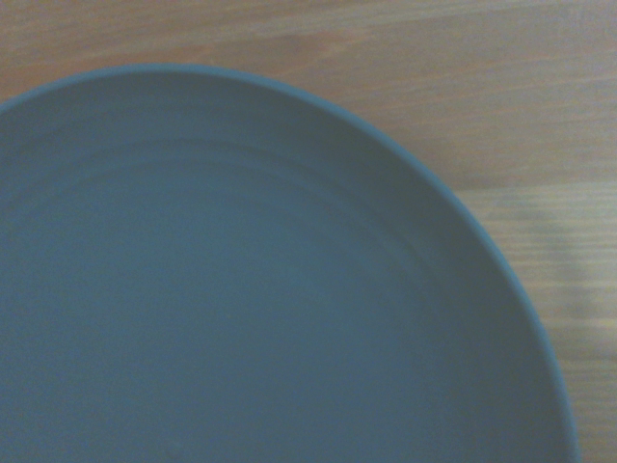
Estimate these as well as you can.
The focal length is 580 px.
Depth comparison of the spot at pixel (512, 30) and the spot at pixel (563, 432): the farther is the spot at pixel (512, 30).
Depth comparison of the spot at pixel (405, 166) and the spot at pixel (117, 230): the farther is the spot at pixel (117, 230).
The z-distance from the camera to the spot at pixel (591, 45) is 147 mm.
